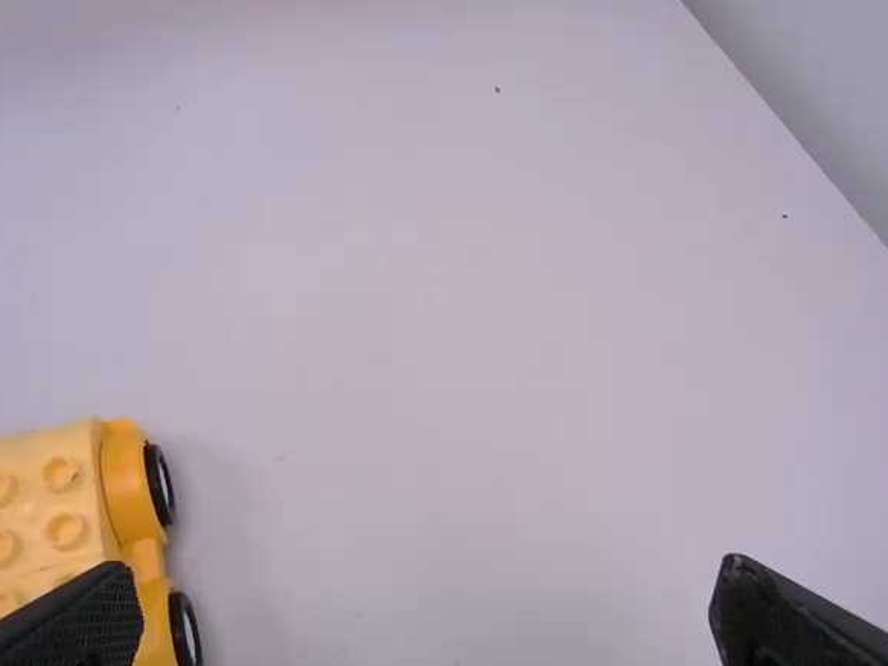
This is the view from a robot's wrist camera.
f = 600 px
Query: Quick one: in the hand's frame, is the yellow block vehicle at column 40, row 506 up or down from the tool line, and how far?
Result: 2.9 centimetres down
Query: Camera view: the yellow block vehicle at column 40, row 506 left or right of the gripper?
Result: Left
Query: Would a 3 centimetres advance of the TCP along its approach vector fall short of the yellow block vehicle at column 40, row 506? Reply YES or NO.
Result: YES
